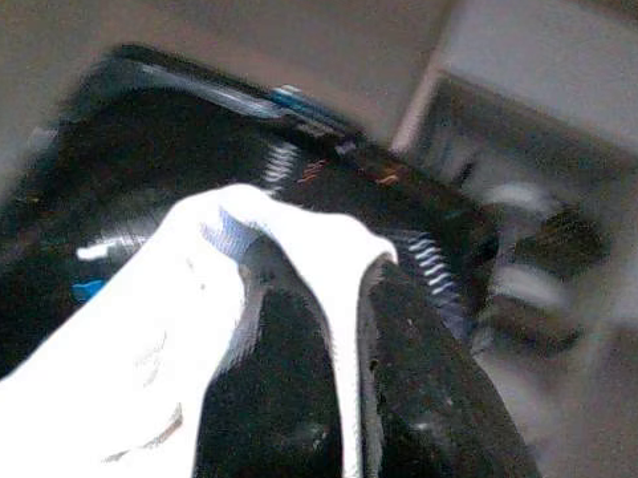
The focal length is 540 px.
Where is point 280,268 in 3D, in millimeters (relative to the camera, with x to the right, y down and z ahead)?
(-6, 4, 80)

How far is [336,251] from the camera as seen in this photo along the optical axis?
3.35 inches

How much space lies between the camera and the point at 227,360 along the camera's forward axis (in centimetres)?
6.6

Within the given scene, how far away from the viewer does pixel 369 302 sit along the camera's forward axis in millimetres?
73

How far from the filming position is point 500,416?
0.065 meters

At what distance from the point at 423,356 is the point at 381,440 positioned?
0.037 feet

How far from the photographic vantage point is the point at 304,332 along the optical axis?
0.067 metres

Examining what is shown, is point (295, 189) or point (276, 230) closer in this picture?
point (276, 230)

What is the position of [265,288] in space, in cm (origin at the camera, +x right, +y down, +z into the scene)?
(-0.7, 0.7, 7.5)

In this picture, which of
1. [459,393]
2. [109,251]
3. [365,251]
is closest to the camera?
[459,393]

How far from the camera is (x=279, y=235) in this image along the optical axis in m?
0.093

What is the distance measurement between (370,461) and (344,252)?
32mm

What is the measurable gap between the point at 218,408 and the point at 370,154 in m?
0.507

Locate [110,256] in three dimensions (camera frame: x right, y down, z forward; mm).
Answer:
(-187, 16, 469)

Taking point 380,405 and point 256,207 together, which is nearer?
point 380,405

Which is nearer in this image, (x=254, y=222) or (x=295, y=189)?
(x=254, y=222)

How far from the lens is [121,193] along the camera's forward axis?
48.4 cm

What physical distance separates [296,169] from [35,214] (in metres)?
0.252

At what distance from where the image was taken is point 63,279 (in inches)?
18.37

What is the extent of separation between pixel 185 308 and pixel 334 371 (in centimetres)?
5.6

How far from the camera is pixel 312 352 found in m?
0.065

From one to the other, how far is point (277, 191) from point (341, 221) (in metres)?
0.418

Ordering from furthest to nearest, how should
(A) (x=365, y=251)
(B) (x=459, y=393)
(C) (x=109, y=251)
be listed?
(C) (x=109, y=251) > (A) (x=365, y=251) > (B) (x=459, y=393)
